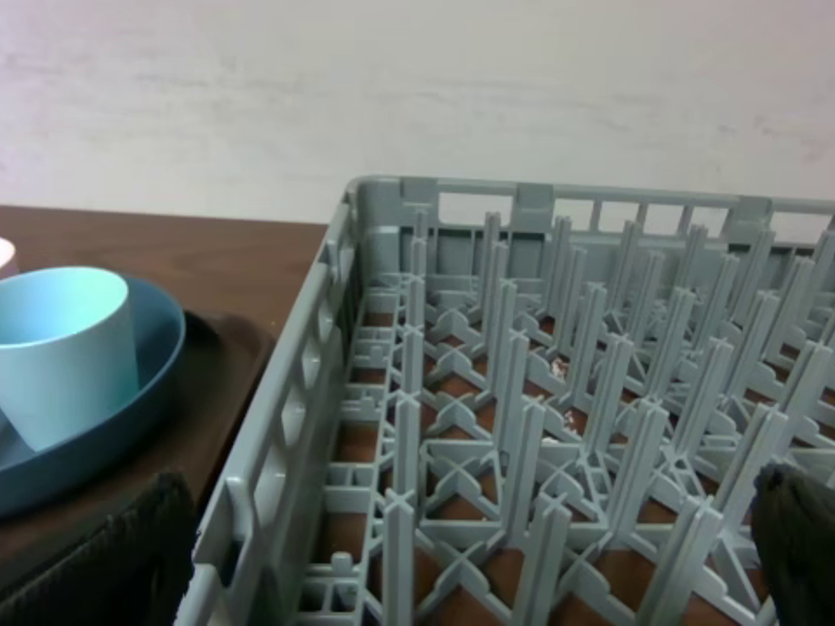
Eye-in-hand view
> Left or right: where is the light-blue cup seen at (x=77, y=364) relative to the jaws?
Left
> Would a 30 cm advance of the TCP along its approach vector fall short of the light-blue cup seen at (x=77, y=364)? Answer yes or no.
No
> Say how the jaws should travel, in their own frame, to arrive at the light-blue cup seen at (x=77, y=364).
Left: 18.7 cm, down: 6.5 cm, forward: 16.3 cm
